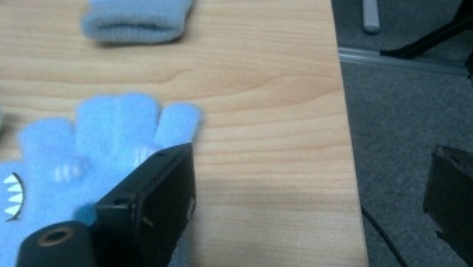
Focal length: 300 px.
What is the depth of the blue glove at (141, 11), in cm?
17.1
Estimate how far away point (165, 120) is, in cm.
14.0
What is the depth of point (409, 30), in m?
1.37
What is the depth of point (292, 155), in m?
0.14
